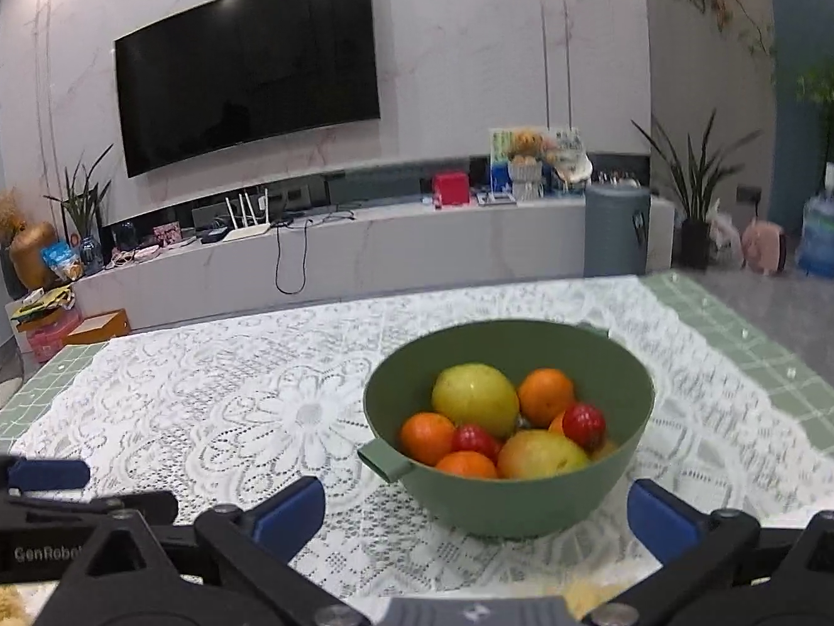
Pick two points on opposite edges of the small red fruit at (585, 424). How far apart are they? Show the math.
Real size ≈ 3.4 cm
Edges: (565, 411), (604, 438)
Size in pixels = √((604 - 565)² + (438 - 411)²) = 47 px
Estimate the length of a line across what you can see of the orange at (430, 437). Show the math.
Real size ≈ 3.9 cm
Edges: (401, 428), (451, 445)
Size in pixels = √((451 - 401)² + (445 - 428)²) = 53 px
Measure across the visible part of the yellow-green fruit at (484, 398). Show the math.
Real size ≈ 6.8 cm
Edges: (435, 383), (518, 409)
Size in pixels = √((518 - 435)² + (409 - 383)²) = 87 px
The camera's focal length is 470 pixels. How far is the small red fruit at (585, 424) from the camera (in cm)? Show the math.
Depth = focal length × real size / size in pixels = 470 × 3.4 / 47 = 34.0 cm
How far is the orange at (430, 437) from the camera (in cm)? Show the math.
Depth = focal length × real size / size in pixels = 470 × 3.9 / 53 = 34.6 cm
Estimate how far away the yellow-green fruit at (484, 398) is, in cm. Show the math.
Depth = focal length × real size / size in pixels = 470 × 6.8 / 87 = 36.7 cm
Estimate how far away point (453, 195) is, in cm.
184.3
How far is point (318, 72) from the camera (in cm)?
155.2
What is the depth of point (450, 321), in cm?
60.5
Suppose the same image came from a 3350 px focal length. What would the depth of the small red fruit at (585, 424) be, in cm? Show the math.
Depth = focal length × real size / size in pixels = 3350 × 3.4 / 47 = 242.3 cm
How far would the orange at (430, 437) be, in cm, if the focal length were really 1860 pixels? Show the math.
Depth = focal length × real size / size in pixels = 1860 × 3.9 / 53 = 136.9 cm
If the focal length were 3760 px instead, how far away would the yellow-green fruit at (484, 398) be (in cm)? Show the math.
Depth = focal length × real size / size in pixels = 3760 × 6.8 / 87 = 293.9 cm
